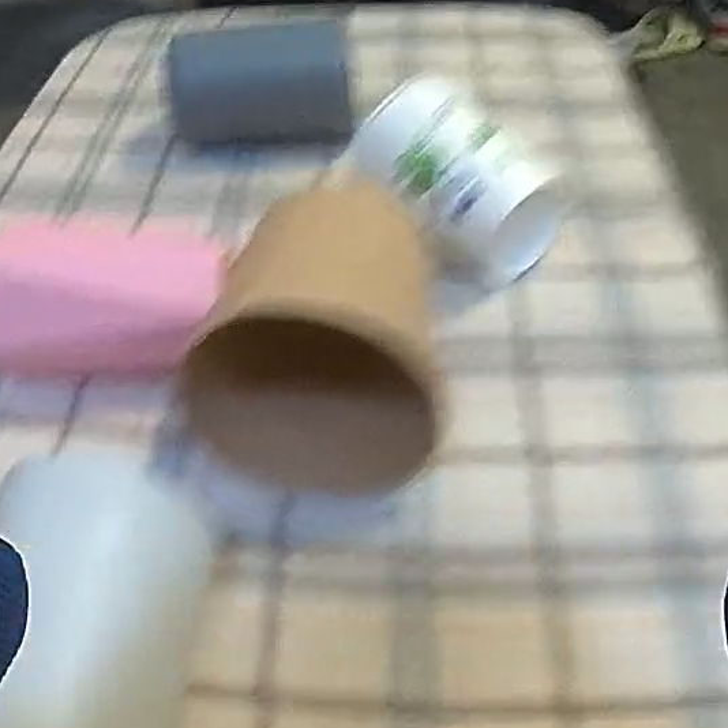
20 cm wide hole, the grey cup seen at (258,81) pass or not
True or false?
true
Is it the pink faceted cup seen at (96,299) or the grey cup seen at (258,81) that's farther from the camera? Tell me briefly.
The grey cup is more distant.
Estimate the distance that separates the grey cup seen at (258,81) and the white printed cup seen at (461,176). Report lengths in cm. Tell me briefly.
Close to 13.9 cm.
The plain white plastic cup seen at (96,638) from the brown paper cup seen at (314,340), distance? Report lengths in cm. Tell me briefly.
It comes to 17.4 cm.
